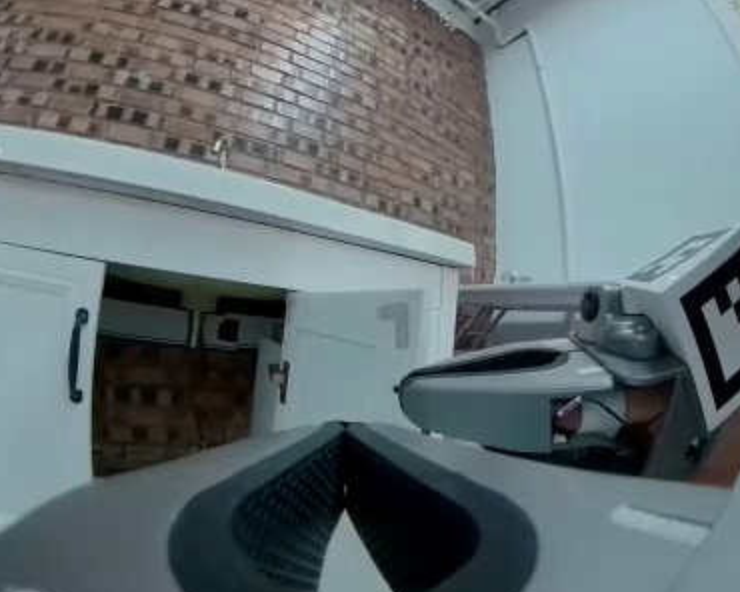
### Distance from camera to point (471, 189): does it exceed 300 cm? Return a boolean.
false

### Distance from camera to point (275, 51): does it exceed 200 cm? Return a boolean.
false

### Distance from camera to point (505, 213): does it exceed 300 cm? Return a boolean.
false

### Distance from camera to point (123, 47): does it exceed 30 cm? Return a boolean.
true

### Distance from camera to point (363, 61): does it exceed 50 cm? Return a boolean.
true

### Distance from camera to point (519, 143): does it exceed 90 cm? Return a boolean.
true

